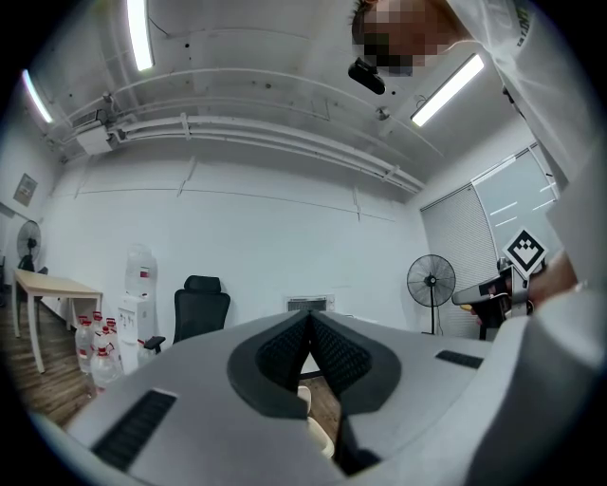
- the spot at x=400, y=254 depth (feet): 7.2
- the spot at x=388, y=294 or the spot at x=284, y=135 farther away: spot at x=388, y=294
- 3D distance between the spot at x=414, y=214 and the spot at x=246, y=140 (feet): 10.4
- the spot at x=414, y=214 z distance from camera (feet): 8.0
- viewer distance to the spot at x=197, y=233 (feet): 4.4
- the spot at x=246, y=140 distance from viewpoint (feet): 4.8
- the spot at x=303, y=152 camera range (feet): 5.5
